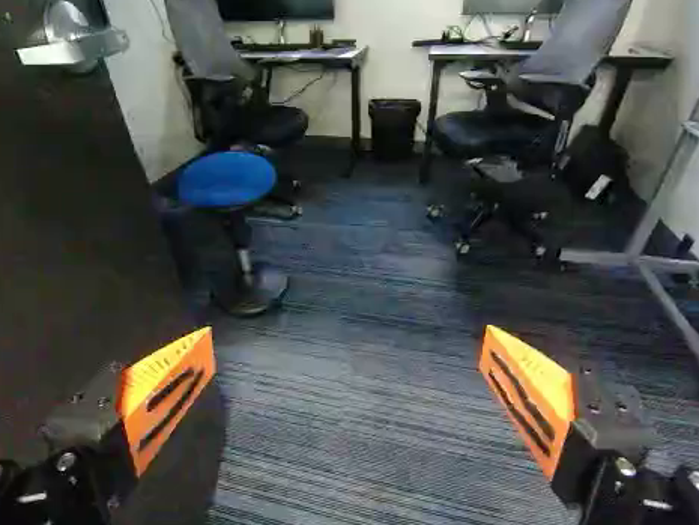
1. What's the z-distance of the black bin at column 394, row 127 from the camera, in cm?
256.3 cm
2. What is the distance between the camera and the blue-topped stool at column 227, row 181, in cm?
113.6 cm
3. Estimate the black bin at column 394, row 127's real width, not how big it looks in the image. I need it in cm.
30.3 cm
